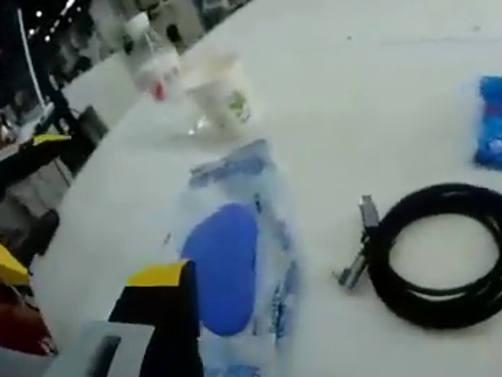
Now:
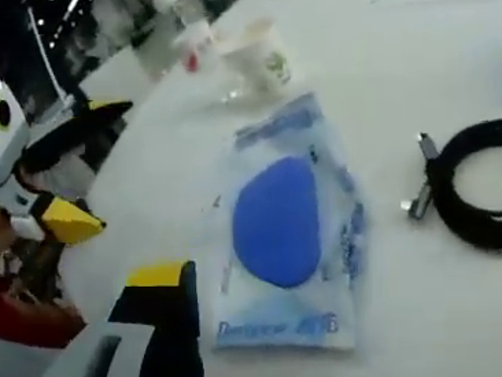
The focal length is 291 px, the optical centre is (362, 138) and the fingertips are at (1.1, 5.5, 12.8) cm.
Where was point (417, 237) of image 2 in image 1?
[349, 306]
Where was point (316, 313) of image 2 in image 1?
[243, 364]
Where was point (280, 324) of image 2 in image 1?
[213, 368]
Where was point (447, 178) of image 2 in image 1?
[384, 249]
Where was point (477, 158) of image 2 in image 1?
[422, 226]
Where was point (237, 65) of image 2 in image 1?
[201, 100]
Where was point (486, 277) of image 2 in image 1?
[415, 353]
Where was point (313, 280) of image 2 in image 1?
[244, 332]
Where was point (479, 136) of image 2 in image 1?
[426, 202]
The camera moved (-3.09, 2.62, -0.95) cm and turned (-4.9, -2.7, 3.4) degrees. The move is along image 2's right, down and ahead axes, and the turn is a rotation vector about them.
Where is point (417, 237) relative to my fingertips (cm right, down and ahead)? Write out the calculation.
Match in image 1: (349, 306)
Lens distortion: too large to triangulate
Estimated depth ~ 17.8 cm
Right of the camera ~ 3.6 cm
Down from the camera ~ 6.4 cm
From the fingertips = (right, down, depth) - fingertips = (3.6, 6.4, 17.8) - (1.1, 5.5, 12.8) = (2.5, 0.9, 5.0) cm
Between the fingers? no
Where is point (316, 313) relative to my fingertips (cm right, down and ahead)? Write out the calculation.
Match in image 1: (243, 364)
Lens distortion: too large to triangulate
Estimated depth ~ 15.1 cm
Right of the camera ~ -2.8 cm
Down from the camera ~ 10.5 cm
From the fingertips = (right, down, depth) - fingertips = (-2.8, 10.5, 15.1) - (1.1, 5.5, 12.8) = (-3.9, 5.0, 2.3) cm
Between the fingers? no
